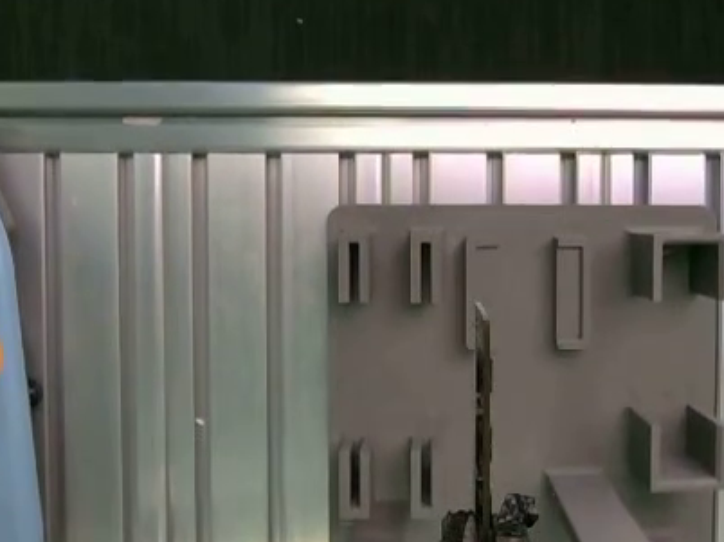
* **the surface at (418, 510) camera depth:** 36 centimeters
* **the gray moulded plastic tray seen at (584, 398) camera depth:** 37 centimeters
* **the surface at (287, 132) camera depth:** 38 centimeters
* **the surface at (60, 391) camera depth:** 41 centimeters
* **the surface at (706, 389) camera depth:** 37 centimeters
